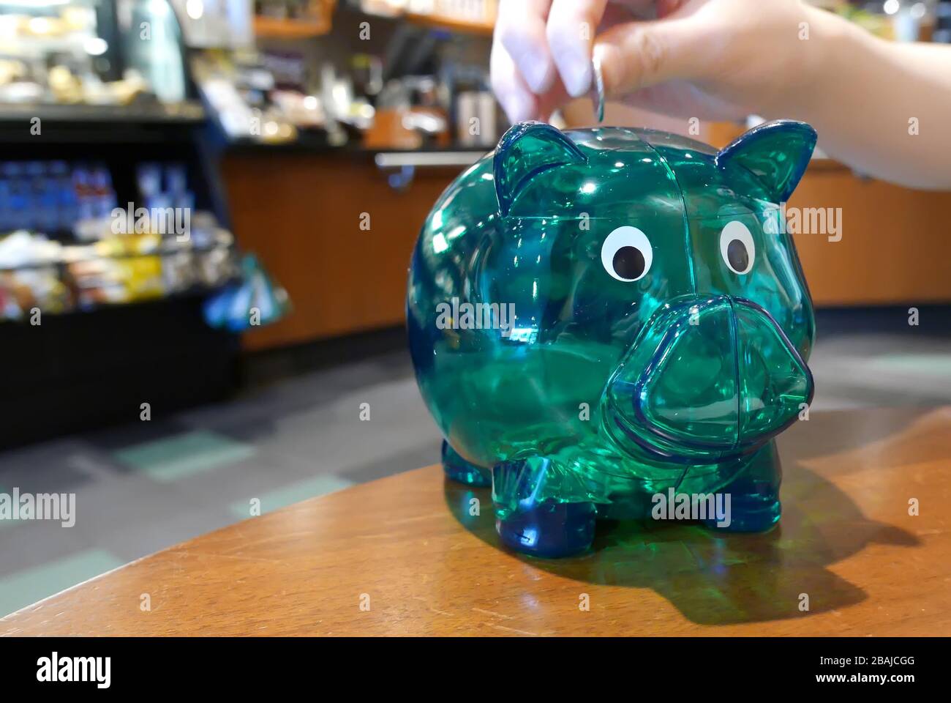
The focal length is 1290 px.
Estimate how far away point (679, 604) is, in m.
0.350
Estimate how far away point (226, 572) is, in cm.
37.5
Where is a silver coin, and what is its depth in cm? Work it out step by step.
Pixel: (598, 88)
Opposite edges: (595, 56), (600, 122)
Apparent size = √((600 - 595)² + (122 - 56)²) = 66 px
Real size ≈ 2.0 cm
Depth = focal length · real size / apparent size = 1290 · 2.0 / 66 = 39.1 cm
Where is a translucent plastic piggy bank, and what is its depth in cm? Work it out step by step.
Pixel: (617, 328)
Opposite edges: (544, 553), (677, 137)
Apparent size = √((677 - 544)² + (553 - 137)²) = 437 px
Real size ≈ 12.4 cm
Depth = focal length · real size / apparent size = 1290 · 12.4 / 437 = 36.6 cm
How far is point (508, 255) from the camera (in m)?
0.370
